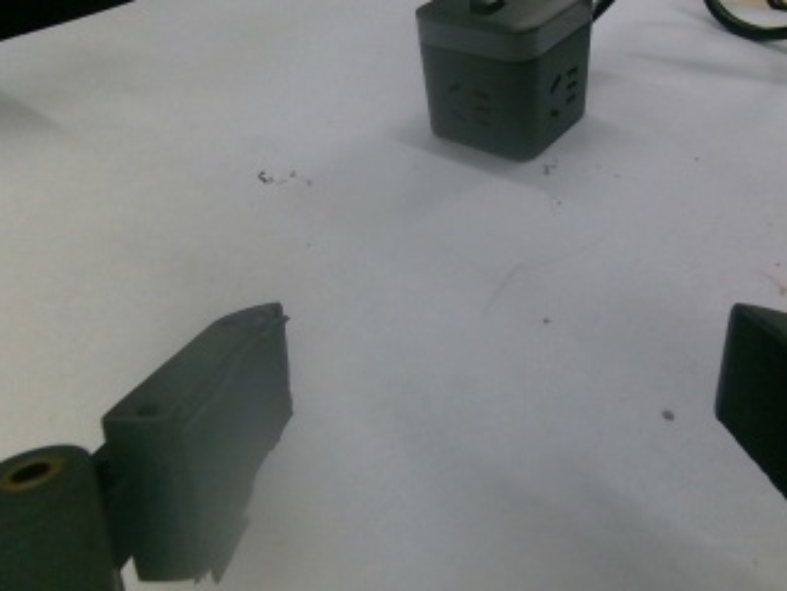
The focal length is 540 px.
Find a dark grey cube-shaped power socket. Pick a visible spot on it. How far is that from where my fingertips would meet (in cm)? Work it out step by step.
Where the fingertips would meet: at (496, 326), depth ≈ 11.2 cm
Dark grey cube-shaped power socket: at (502, 48), depth ≈ 20.4 cm
Forward = object depth - fingertip depth = 20.4 - 11.2 = 9.2 cm
Right of the fingertips ≈ 1.0 cm
Down from the fingertips ≈ -10.1 cm
Straight-line distance = √(forward² + right² + down²) = √(9.2² + 1.0² + (-10.1)²) = 13.7 cm
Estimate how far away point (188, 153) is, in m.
0.273
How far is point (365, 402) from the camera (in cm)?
15.8
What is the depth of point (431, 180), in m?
0.234
